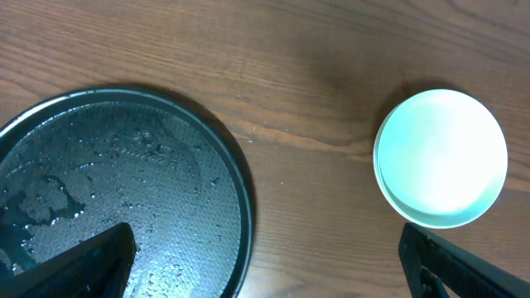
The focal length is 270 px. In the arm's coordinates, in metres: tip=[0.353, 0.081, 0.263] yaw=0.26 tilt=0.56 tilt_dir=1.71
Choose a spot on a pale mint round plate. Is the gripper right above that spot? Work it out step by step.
Pale mint round plate: pixel (441, 157)
Where the gripper would land: (247, 199)
Error right in the picture ≈ 0.276 m
Error up in the picture ≈ 0.059 m
Picture right, in the arm's axes = (cos(yaw), sin(yaw)) = (cos(0.26), sin(0.26)) = (0.966, 0.257)
Picture up, in the arm's axes = (-sin(yaw), cos(yaw)) = (-0.257, 0.966)
Move = error right × picture right + error up × picture up = 0.276 × (0.966, 0.257) + 0.059 × (-0.257, 0.966) = (0.251, 0.128) m
Goal = tip + move = (0.353, 0.081) + (0.251, 0.128) = (0.604, 0.209) m
Distance to move = √(0.251² + 0.128²) = 0.282 m
Lined up (within 0.02 m)? 0.282 ≥ 0.02, so no
